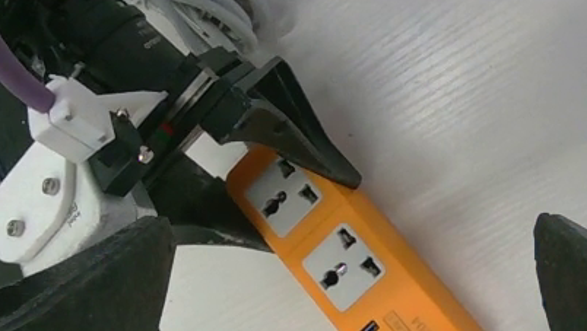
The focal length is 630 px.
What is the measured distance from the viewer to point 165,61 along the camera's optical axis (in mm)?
283

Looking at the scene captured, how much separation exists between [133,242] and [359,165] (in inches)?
9.27

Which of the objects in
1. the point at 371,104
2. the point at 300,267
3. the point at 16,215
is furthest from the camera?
the point at 371,104

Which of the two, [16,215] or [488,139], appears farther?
[488,139]

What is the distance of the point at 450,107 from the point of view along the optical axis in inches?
13.02

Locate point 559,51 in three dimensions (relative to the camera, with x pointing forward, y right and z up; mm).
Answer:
(306, 135, 58)

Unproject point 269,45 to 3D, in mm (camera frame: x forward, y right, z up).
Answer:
(383, -14, 72)

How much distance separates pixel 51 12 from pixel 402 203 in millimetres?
193

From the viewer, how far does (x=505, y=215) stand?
31.5cm

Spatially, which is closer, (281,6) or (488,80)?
(488,80)

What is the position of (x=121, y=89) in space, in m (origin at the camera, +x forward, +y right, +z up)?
(0.279, -0.073, 0.033)

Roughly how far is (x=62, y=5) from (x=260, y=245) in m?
0.149

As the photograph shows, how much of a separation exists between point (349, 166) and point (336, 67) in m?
0.064

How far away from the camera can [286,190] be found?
1.078 ft

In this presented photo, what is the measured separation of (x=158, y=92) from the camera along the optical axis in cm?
27.4

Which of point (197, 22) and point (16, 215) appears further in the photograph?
point (197, 22)

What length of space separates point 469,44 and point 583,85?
0.204 feet

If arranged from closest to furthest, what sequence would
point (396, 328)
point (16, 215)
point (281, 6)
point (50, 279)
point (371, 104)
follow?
point (50, 279) → point (16, 215) → point (396, 328) → point (371, 104) → point (281, 6)

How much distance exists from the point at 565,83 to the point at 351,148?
120 millimetres

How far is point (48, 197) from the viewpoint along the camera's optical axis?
20.6 centimetres

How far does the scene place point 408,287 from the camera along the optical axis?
303 millimetres

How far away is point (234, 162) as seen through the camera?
372 millimetres

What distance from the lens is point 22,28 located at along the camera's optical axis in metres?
0.263
